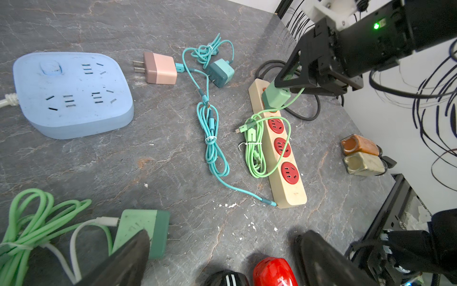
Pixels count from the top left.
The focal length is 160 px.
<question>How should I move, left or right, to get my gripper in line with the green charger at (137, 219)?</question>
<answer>Left</answer>
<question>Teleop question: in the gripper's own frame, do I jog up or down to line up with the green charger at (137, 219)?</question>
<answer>Down</answer>
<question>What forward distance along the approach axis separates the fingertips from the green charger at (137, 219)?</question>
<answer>0.047m</answer>
